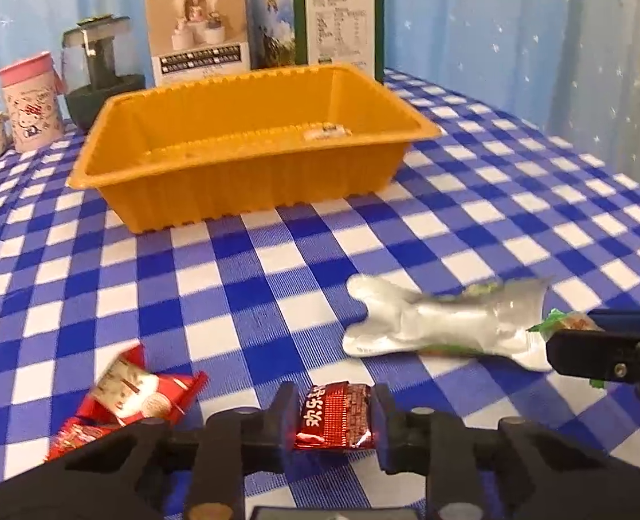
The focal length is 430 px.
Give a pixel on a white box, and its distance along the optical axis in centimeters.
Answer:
(199, 31), 49.7 centimeters

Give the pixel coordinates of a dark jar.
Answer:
(99, 74)

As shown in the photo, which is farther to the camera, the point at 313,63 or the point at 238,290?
the point at 313,63

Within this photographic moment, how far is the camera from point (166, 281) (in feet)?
0.876

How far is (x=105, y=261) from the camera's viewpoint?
0.942 feet

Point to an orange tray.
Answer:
(256, 146)

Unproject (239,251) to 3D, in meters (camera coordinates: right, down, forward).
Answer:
(-0.055, -0.006, 0.291)

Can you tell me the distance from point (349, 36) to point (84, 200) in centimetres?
36.9

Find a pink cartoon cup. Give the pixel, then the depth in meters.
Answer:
(31, 100), 0.490 meters

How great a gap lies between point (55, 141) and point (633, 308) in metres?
0.708

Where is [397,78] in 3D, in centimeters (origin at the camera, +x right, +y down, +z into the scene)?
(13.2, -31.7, 68.8)

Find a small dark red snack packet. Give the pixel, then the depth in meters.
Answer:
[334,418], 0.141 meters

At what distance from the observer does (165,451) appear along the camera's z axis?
0.083 metres

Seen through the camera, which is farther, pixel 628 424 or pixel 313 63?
pixel 313 63

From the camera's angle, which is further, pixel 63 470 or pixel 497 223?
pixel 497 223

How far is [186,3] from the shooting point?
0.469 metres

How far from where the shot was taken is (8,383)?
0.644ft

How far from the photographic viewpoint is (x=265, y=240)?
11.82 inches

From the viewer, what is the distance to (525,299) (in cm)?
21.1

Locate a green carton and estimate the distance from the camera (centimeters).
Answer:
[337, 14], 47.1 centimeters

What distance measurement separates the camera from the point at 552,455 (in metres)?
0.074

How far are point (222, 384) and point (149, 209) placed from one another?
0.156m

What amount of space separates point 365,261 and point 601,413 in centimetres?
17.3
